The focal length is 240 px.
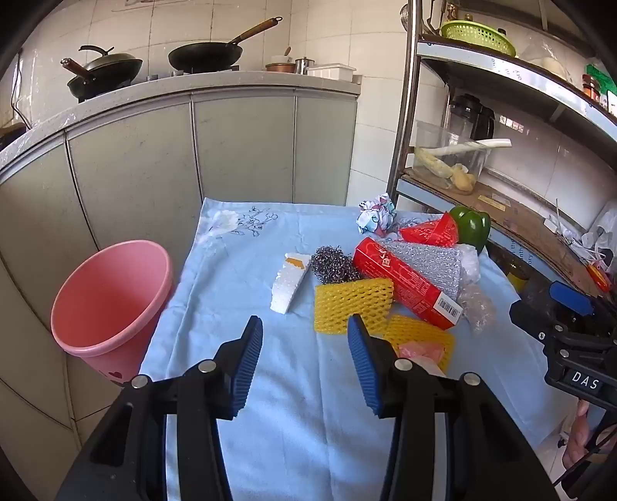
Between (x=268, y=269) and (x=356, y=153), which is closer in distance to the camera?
(x=268, y=269)

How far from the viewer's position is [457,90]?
56.2cm

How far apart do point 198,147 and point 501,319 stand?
2.719 ft

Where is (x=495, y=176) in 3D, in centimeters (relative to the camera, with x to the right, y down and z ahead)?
(68.7, -30.7, 61.9)

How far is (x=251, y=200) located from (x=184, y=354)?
743 millimetres

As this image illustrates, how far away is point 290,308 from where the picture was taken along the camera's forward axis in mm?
256

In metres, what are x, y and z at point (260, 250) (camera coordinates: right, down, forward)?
(-0.064, -0.015, 0.330)

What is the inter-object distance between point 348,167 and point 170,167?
0.854 metres

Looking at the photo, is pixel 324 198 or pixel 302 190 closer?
pixel 302 190

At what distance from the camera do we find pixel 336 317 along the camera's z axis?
22.0 centimetres

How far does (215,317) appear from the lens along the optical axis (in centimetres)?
23.6

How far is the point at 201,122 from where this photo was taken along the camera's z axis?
0.574 meters

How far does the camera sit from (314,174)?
1.009 m

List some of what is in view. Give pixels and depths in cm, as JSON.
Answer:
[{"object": "light blue cloth", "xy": [238, 270], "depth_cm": 29.7}, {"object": "pink bin", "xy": [112, 304], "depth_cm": 32.6}, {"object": "long red box", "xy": [404, 282], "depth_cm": 22.5}, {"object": "steel scourer", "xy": [334, 263], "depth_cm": 25.3}]

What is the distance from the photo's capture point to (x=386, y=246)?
11.62 inches

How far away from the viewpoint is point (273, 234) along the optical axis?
359 mm

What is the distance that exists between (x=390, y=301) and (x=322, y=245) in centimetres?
15.4

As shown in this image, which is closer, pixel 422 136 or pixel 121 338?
pixel 121 338
